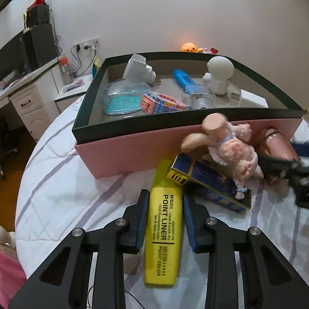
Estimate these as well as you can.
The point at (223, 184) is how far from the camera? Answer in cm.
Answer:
10.3 cm
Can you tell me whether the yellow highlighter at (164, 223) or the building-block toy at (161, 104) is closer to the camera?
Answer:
The yellow highlighter
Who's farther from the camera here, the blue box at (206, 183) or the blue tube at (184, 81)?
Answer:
The blue tube
